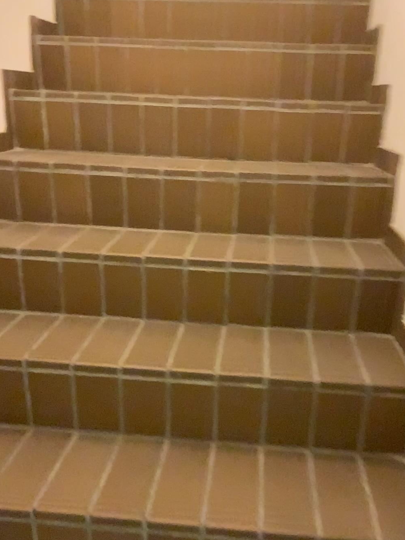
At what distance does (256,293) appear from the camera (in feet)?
5.26

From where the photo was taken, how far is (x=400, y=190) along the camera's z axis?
1791mm

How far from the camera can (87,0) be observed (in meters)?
2.58

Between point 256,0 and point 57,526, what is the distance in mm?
2070

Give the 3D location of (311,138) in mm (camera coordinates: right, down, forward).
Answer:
(340, -411, 2070)

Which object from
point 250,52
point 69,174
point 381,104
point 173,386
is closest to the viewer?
point 173,386

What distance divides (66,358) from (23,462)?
237mm

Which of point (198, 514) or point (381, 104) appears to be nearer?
point (198, 514)

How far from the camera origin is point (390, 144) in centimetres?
193

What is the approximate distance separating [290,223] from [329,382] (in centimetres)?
60

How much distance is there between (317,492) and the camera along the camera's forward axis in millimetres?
1296

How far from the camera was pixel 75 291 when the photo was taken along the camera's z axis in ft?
5.44

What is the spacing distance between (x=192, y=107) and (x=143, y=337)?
0.83 m

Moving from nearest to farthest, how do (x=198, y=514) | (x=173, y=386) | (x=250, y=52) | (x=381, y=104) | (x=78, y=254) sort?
(x=198, y=514), (x=173, y=386), (x=78, y=254), (x=381, y=104), (x=250, y=52)

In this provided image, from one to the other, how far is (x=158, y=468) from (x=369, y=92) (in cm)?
149

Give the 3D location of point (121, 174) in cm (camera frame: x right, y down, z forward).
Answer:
(-23, -27, 187)

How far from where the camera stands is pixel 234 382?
4.52 feet

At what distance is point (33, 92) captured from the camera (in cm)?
212

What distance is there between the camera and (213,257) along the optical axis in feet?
5.46

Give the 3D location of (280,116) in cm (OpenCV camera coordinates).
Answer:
(24, -48, 206)

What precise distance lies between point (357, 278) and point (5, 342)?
0.84 metres

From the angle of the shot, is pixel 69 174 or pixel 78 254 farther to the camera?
pixel 69 174

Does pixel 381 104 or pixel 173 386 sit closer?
pixel 173 386
